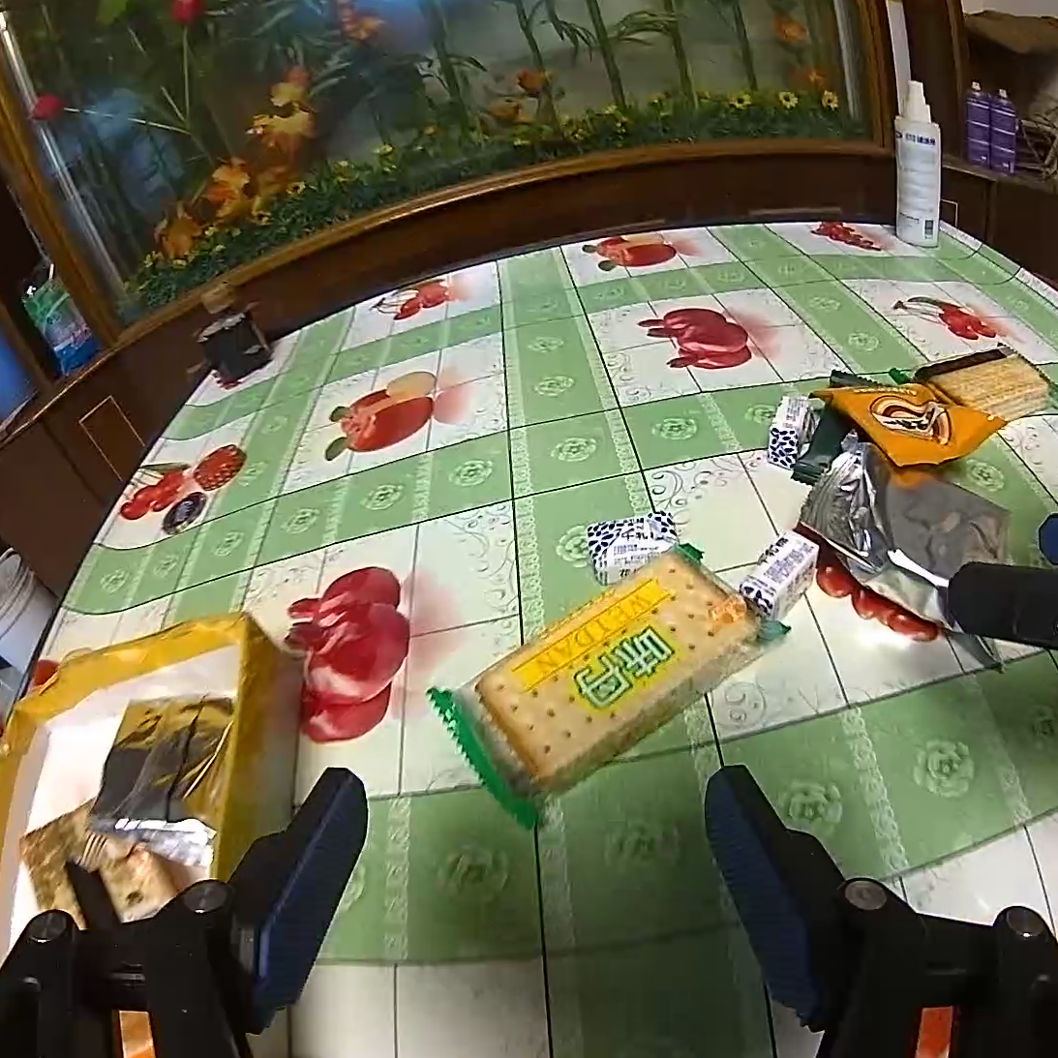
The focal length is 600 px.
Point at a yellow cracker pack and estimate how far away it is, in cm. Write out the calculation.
Location: (615, 660)
Endpoints: (472, 767), (720, 580)
Size in the image = sqrt((720 - 472)**2 + (767 - 580)**2) = 311 px
Physical size ~ 10.2 cm
Depth = focal length * physical size / size in the image = 600 * 10.2 / 311 = 19.7 cm
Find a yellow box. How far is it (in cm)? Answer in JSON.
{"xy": [246, 720], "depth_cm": 18.0}
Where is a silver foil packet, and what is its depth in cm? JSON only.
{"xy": [902, 526], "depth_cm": 18.2}
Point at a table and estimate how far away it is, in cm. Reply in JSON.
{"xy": [563, 417], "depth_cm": 30.8}
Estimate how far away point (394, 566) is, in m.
0.264
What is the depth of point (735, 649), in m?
0.182
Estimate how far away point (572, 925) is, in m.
0.156
